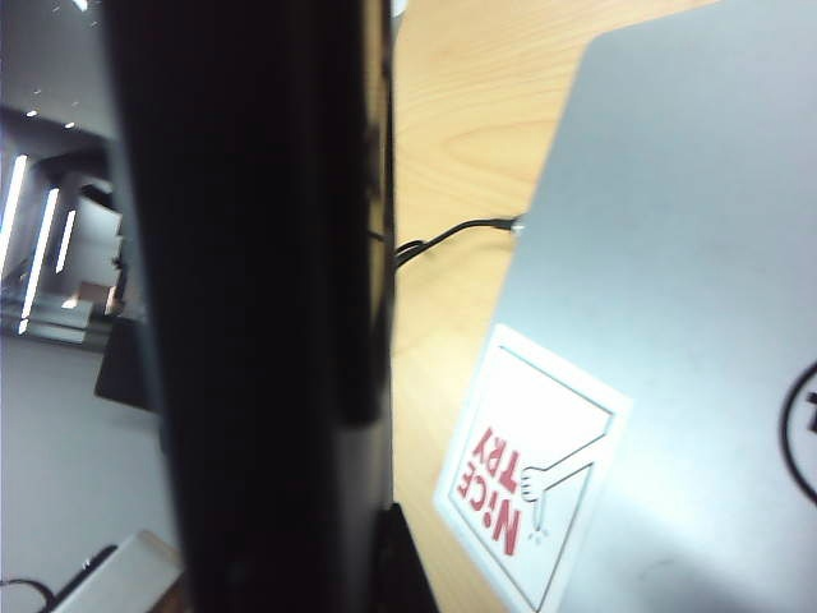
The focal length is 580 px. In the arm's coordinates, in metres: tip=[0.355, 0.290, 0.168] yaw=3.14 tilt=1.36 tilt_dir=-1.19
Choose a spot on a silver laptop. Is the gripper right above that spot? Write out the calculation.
Silver laptop: at (661, 273)
Where the gripper would land: (762, 591)
Offset right in the picture ≈ 0.000 m
Offset up in the picture ≈ 0.093 m
Picture right, in the arm's axes = (cos(yaw), sin(yaw)) = (cos(3.14), sin(3.14)) = (-1.000, 0.002)
Picture up, in the arm's axes = (-sin(yaw), cos(yaw)) = (-0.002, -1.000)
Move = offset right × picture right + offset up × picture up = 0.000 × (-1.000, 0.002) + 0.093 × (-0.002, -1.000) = (0.000, -0.093) m
Goal = tip + move = (0.355, 0.290) + (0.000, -0.093) = (0.355, 0.197) m
Length of the move = √(0.000² + (-0.093)²) = 0.093 m
Lined up (within 0.02 m)? 0.093 ≥ 0.02, so no
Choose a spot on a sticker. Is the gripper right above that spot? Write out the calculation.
Sticker: at (538, 434)
Where the gripper would land: (762, 591)
Offset right in the picture ≈ -0.072 m
Offset up in the picture ≈ 0.062 m
Picture right, in the arm's axes = (cos(yaw), sin(yaw)) = (cos(3.14), sin(3.14)) = (-1.000, 0.002)
Picture up, in the arm's axes = (-sin(yaw), cos(yaw)) = (-0.002, -1.000)
Move = offset right × picture right + offset up × picture up = -0.072 × (-1.000, 0.002) + 0.062 × (-0.002, -1.000) = (0.072, -0.062) m
Goal = tip + move = (0.355, 0.290) + (0.072, -0.062) = (0.427, 0.228) m
Length of the move = √(0.072² + (-0.062)²) = 0.095 m
Lined up (within 0.02 m)? 0.095 ≥ 0.02, so no
